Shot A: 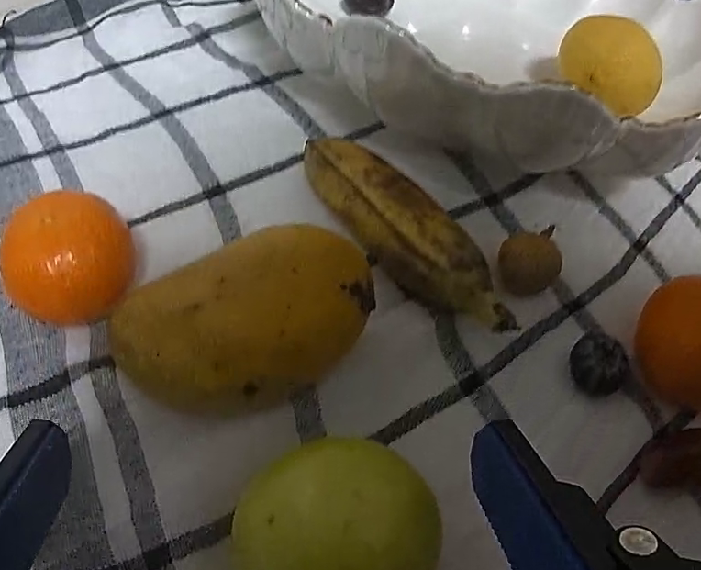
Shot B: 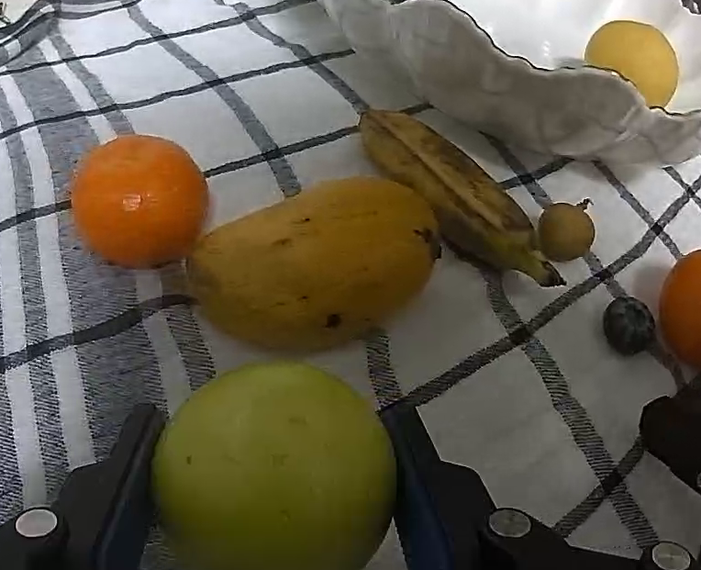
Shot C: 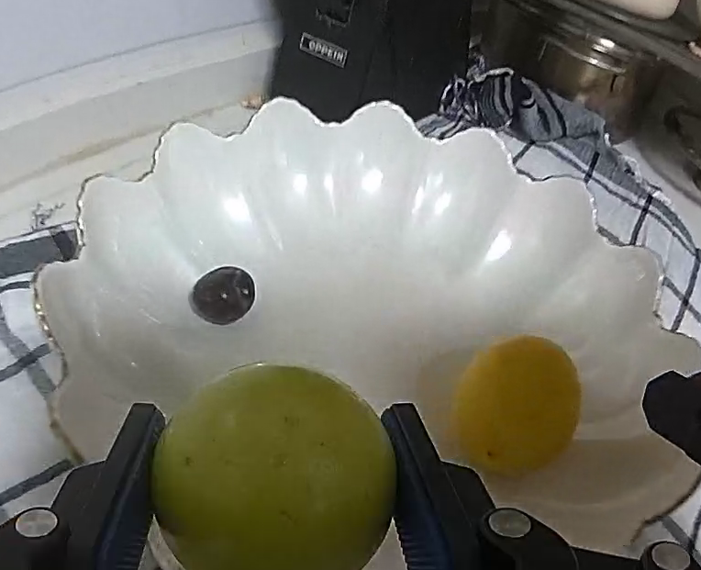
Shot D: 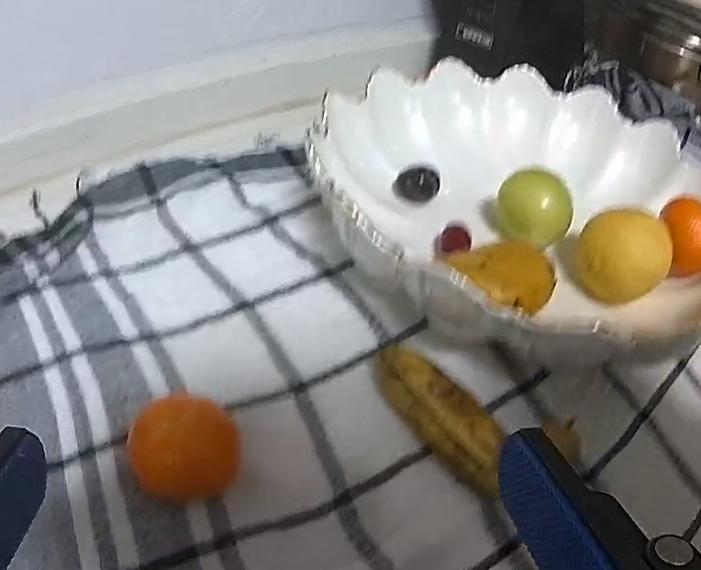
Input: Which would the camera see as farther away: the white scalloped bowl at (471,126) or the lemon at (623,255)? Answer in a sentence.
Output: The white scalloped bowl is more distant.
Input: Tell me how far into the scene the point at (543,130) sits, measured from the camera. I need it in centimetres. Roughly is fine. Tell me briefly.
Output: Estimated at 41cm.
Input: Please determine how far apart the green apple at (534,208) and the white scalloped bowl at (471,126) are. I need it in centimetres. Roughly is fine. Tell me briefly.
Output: About 12cm.
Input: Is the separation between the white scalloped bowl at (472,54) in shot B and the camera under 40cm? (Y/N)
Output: Y
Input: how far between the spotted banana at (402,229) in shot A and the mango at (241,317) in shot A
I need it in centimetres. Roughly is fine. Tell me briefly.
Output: About 6cm apart.
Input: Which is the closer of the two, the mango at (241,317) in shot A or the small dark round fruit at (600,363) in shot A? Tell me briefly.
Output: The mango, by the look of it.
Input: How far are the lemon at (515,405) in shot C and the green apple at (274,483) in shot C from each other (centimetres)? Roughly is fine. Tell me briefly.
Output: About 15cm, straight-line.
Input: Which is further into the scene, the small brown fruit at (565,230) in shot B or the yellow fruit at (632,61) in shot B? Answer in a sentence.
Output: That's the yellow fruit.
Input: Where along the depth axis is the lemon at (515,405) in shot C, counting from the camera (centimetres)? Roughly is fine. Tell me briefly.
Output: Maybe 21cm.
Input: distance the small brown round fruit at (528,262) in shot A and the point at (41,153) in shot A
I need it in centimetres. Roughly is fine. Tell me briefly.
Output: Looks like 21cm.
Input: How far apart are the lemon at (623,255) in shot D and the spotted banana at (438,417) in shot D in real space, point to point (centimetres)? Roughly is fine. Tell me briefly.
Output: roughly 14cm
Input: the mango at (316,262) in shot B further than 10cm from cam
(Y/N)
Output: Y
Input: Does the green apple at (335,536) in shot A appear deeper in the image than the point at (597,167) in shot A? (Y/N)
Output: N
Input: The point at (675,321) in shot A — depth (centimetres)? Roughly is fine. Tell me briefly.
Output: Maybe 16cm.
